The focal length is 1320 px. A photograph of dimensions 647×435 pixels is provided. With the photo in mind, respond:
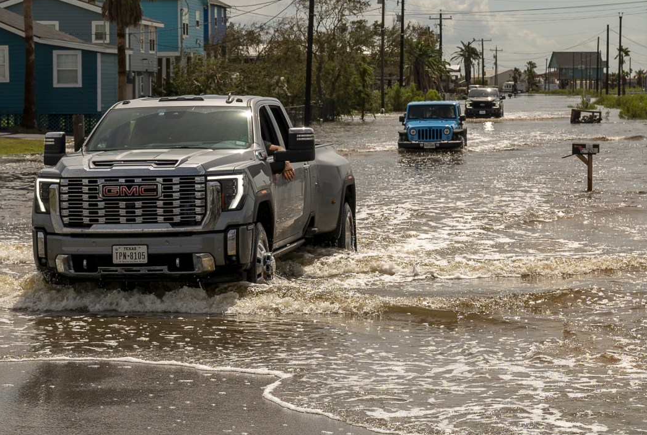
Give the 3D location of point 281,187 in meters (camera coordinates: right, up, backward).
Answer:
(-0.44, 0.32, -14.19)

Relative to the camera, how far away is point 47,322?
12.4 m

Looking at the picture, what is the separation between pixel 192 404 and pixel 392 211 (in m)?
15.4

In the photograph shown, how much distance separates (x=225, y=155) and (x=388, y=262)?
3.91 metres

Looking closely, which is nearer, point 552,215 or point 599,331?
point 599,331

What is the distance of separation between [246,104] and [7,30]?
44.4 metres

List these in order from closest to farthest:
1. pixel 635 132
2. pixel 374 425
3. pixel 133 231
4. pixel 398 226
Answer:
pixel 374 425, pixel 133 231, pixel 398 226, pixel 635 132

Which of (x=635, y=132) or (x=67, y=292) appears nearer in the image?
(x=67, y=292)

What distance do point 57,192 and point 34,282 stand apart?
5.97 ft

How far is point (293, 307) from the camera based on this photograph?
12979mm

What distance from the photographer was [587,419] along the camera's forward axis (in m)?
8.36

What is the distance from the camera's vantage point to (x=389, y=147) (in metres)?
50.0

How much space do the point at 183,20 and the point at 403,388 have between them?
235 ft

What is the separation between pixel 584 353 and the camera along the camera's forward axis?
10705 mm

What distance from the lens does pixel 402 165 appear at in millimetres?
38573

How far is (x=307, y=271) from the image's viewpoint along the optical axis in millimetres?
15288

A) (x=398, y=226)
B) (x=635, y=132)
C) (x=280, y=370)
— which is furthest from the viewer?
(x=635, y=132)

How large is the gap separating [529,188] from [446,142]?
1556 cm

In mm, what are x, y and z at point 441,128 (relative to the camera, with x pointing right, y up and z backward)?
(4028, 3045, -45019)

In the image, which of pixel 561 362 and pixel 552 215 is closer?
pixel 561 362

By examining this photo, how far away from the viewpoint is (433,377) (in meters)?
9.85

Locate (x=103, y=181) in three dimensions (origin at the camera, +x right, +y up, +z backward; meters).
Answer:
(-2.06, 0.34, -12.69)

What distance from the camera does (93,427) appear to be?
323 inches
